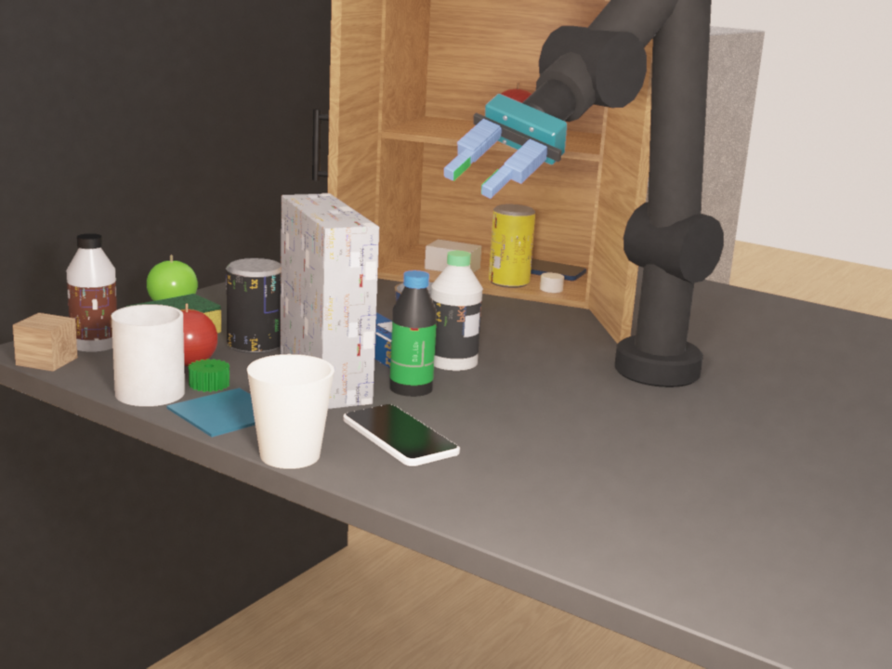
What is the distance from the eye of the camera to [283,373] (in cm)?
118.0

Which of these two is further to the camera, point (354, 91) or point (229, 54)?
point (229, 54)

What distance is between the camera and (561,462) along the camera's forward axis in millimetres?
1192

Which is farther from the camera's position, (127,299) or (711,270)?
(127,299)

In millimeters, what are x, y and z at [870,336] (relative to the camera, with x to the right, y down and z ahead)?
(630, 3, 1664)

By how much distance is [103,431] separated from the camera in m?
1.892

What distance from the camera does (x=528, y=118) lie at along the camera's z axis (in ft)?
3.937

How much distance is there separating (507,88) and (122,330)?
0.874 metres

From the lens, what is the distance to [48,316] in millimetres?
1391

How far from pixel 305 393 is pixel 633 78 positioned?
1.725 feet

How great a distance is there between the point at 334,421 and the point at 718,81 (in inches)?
112.59

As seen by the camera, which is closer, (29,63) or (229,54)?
(29,63)

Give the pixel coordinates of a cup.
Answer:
(290, 407)

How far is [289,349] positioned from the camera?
1.396 metres

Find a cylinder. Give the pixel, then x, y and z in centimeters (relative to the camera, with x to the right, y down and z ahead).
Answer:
(552,282), at (16.6, -8.1, 175.0)

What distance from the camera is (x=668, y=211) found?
1365mm

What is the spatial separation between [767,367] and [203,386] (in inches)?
29.33

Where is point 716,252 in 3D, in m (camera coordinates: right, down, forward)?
(0.338, -0.103, 1.399)

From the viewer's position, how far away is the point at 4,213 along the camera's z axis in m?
1.637
